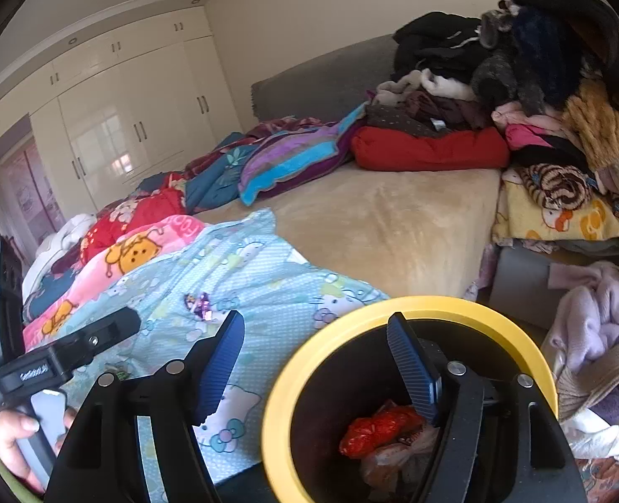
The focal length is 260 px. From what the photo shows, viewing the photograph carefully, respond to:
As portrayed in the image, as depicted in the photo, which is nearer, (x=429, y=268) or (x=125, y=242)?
(x=429, y=268)

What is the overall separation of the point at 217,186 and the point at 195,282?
0.59 meters

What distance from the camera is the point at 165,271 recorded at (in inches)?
22.43

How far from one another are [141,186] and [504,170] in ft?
6.76

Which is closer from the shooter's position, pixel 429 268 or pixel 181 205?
pixel 429 268

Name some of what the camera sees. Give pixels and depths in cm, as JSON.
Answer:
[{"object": "yellow-rimmed black bin", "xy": [276, 417], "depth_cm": 19.8}, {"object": "red wrapper", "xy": [377, 431], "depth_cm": 29.5}, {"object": "purple foil wrapper", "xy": [199, 304], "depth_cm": 40.7}]

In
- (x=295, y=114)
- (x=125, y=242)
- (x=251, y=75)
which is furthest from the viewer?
(x=251, y=75)

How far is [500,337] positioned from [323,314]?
0.728ft

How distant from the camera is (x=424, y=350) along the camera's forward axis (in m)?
0.09

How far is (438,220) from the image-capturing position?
0.47m

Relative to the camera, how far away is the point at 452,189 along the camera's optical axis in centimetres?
54.2

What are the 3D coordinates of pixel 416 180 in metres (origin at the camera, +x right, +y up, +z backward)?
(0.287, 0.191, -0.630)

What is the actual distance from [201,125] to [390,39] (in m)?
2.32

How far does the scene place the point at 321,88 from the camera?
4.923ft

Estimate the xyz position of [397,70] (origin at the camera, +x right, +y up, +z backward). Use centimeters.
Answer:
(35.0, 73.3, -80.2)

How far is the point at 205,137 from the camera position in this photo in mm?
2643

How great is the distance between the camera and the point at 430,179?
61.6 centimetres

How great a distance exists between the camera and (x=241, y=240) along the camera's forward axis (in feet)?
1.90
